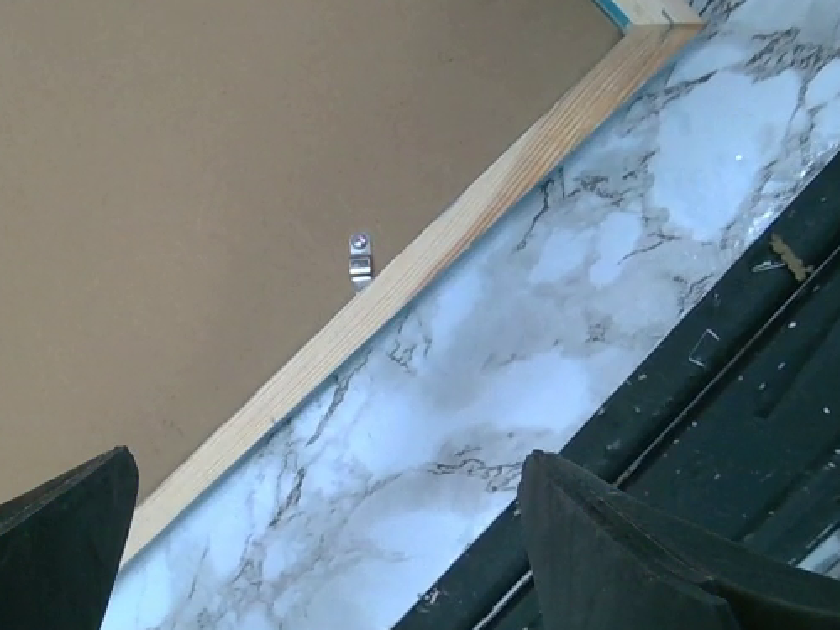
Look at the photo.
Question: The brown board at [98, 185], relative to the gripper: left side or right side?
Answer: left

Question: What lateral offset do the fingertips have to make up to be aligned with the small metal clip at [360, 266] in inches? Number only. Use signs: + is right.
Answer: 0.3

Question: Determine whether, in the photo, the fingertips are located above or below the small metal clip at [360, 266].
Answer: below

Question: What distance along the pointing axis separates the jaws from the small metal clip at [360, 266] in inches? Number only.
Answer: 4.5

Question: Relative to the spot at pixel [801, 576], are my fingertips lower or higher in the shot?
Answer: higher

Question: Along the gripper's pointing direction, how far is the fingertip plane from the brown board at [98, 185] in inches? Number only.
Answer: 6.3

